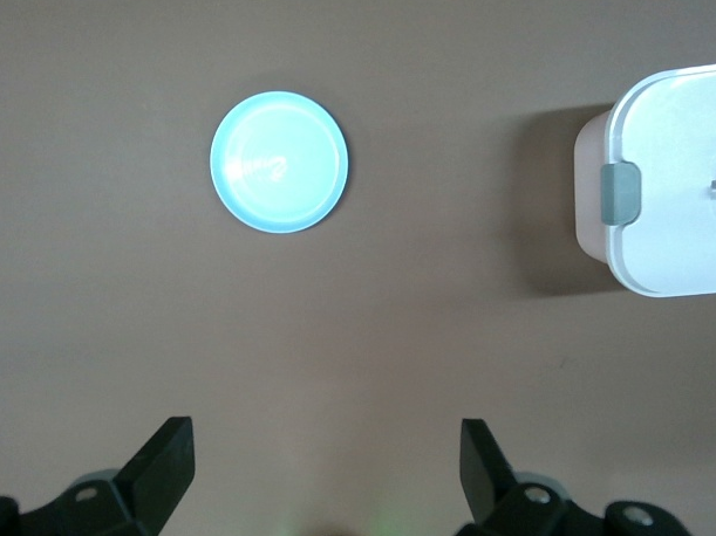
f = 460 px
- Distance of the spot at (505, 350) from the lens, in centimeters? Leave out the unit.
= 66.5
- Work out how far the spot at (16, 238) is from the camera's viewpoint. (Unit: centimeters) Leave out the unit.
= 64.4
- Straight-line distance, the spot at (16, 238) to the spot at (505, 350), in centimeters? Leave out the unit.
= 72.6
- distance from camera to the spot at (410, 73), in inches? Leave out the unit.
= 23.8
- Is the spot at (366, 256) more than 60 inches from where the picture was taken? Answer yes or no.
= no
